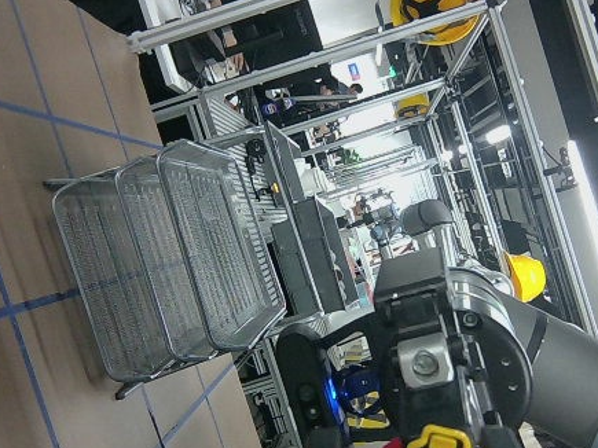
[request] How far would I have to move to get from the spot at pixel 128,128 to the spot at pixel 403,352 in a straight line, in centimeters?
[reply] 107.9
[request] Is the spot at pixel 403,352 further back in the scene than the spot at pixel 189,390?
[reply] nope
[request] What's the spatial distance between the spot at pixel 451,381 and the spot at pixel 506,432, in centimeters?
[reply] 5.7
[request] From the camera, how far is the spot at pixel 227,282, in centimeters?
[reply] 91.2
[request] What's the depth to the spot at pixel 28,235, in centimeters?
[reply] 75.7
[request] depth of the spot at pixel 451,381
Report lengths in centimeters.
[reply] 20.8
